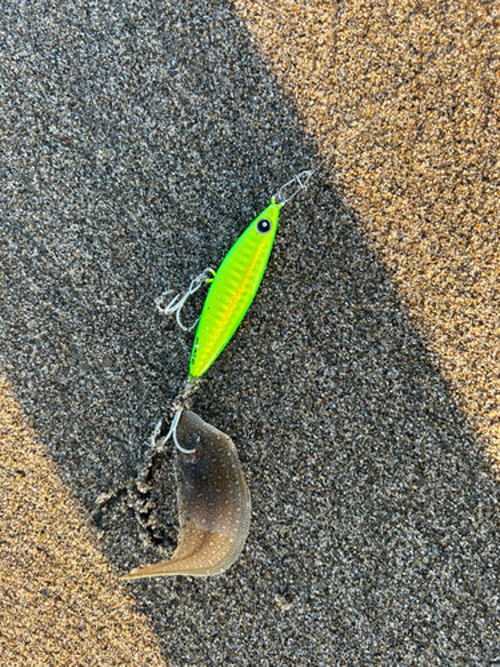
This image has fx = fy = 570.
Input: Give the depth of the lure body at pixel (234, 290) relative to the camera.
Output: 238 mm
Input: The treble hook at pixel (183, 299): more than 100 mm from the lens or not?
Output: yep
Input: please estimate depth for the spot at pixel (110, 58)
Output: 254 mm
